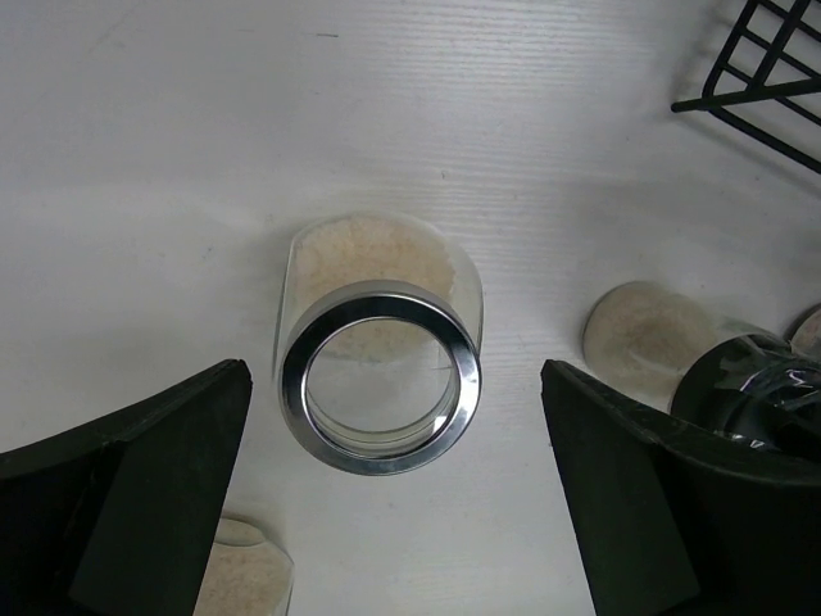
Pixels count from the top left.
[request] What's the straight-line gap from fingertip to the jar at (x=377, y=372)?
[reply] 134 millimeters
